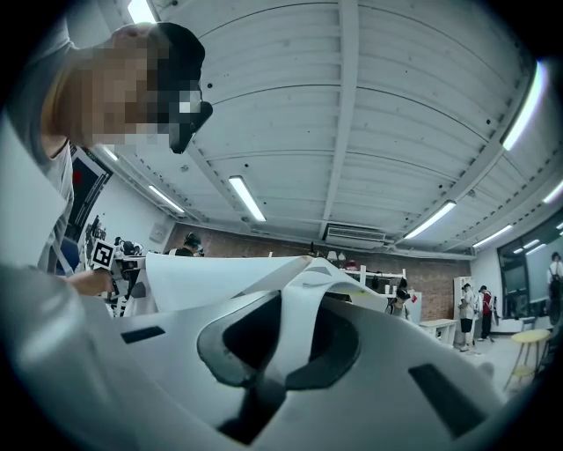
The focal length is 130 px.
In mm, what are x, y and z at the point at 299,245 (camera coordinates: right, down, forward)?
(459, 522, 3521)

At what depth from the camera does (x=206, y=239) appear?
13.382 ft

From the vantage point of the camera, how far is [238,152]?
66.47 inches

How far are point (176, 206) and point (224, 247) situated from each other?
182.9cm

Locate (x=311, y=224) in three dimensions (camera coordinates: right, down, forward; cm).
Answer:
(72.4, -3.9, 323.1)

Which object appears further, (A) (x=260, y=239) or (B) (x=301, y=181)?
(A) (x=260, y=239)

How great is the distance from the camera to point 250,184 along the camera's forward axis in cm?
229.9

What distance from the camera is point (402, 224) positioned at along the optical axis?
7.584 ft

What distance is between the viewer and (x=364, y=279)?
229.6 centimetres

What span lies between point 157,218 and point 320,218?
5.557m

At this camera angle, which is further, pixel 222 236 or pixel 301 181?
pixel 222 236

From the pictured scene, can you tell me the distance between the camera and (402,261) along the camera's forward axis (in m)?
2.779

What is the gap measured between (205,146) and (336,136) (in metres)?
1.773

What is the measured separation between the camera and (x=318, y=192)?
7.059 feet

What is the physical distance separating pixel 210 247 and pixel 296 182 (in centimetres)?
338.3

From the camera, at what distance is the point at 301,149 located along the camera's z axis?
4.879 feet
